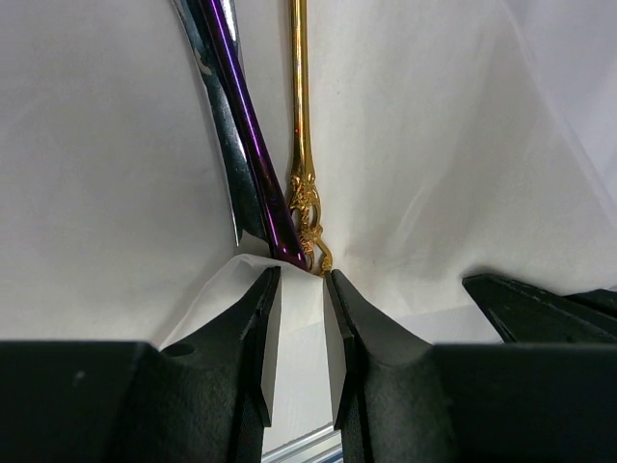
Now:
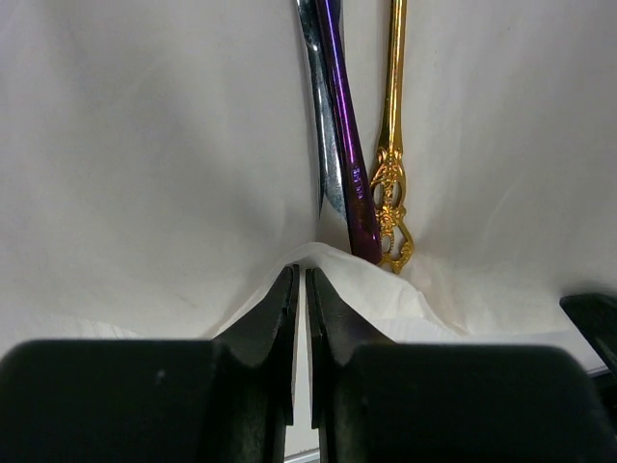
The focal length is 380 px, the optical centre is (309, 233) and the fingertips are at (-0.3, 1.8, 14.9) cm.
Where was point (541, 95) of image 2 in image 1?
[437, 114]
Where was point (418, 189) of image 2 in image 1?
[332, 209]
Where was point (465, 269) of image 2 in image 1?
[381, 268]
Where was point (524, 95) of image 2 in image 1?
[422, 116]
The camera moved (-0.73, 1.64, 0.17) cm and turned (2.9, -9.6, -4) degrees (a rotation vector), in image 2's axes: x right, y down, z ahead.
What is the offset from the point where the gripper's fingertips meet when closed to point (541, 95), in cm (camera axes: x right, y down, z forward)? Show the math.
In image 1: (437, 114)
Lens distortion: small
Without the rotation = (437, 114) rotated by (-2.9, 9.6, 4) degrees = (518, 139)
Disparity in y = 139 - 95 = 44 px
Pixels from centre = 139 - 233 = -94 px
Depth = (focal length * move down - pixels from centre * move ahead) / disparity = (380 * 1.64 - (-94) * 0.17) / 44 = (623.2 - (-15.98)) / 44 = 639.18 / 44 = 14.5 cm
Right of the camera: about 9.0 cm
Down from the camera: about -5.4 cm
Offset = (right, down, depth) - fingertips = (9.0, -5.4, 14.5) - (-0.3, 1.8, 14.9) = (9.3, -7.2, -0.4) cm
Would the fingertips close on that exact spot? no
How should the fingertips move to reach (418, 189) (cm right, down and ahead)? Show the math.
In image 1: (332, 209)
Lens distortion: small
Without the rotation = (332, 209) rotated by (-2.9, 9.6, 4) degrees = (398, 232)
Disparity in y = 232 - 189 = 43 px
Pixels from centre = 232 - 233 = -1 px
Depth = (focal length * move down - pixels from centre * move ahead) / disparity = (380 * 1.64 - (-1) * 0.17) / 43 = (623.2 - (-0.17)) / 43 = 623.37 / 43 = 14.5 cm
Right of the camera = (x - centre x) * depth / focal length = (418 - 309) * 14.5 / 380 = 4.2 cm
Down from the camera = (y - centre y) * depth / focal length = (189 - 233) * 14.5 / 380 = -1.7 cm
Offset = (right, down, depth) - fingertips = (4.2, -1.7, 14.5) - (-0.3, 1.8, 14.9) = (4.5, -3.5, -0.4) cm
Would the fingertips close on that exact spot? no
